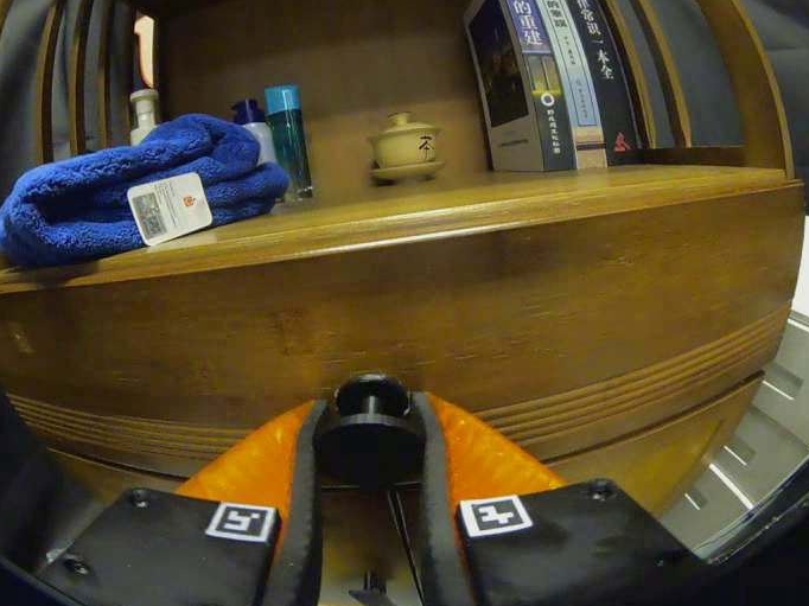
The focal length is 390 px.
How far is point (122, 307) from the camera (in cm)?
14.4
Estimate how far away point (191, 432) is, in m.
0.152
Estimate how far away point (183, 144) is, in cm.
21.2
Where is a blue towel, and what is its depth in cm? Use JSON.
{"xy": [67, 224], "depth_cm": 14.6}
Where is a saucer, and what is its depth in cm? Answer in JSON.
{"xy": [414, 171], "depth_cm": 42.3}
